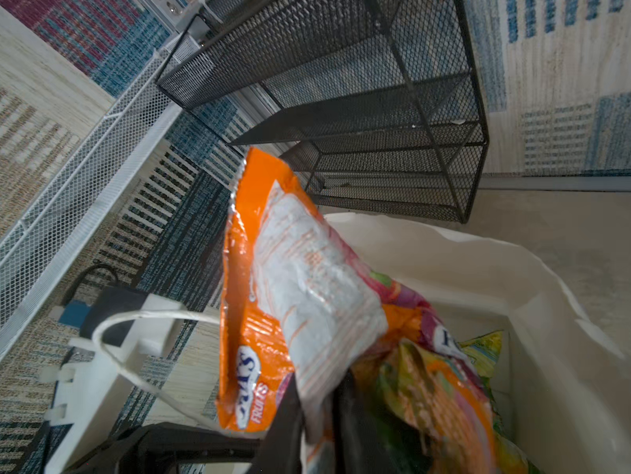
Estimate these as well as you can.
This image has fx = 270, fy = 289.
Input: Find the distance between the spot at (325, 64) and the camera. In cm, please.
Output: 40.5cm.
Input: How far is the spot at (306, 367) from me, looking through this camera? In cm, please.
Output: 7.4cm.
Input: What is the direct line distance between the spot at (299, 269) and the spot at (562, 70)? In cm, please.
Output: 38.2cm.
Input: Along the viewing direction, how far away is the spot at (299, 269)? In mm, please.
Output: 83mm.
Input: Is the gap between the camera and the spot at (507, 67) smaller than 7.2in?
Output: No.
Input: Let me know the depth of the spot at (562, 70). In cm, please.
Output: 28.1cm.
